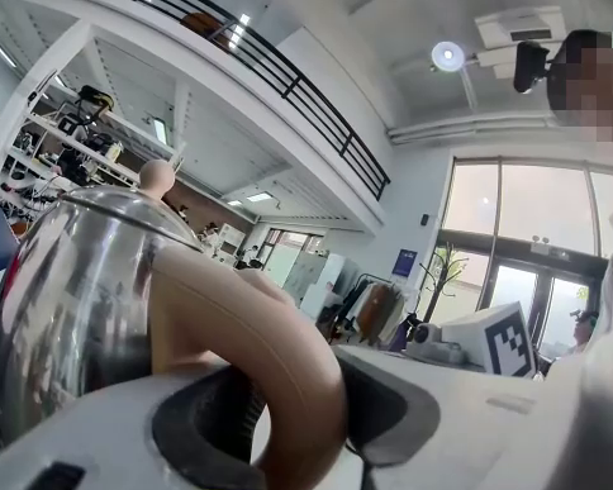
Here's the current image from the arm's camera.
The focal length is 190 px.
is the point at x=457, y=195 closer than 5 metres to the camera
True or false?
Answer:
True.
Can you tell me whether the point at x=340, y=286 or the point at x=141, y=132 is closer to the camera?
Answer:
point at x=141, y=132
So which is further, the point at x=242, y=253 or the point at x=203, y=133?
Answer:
point at x=242, y=253
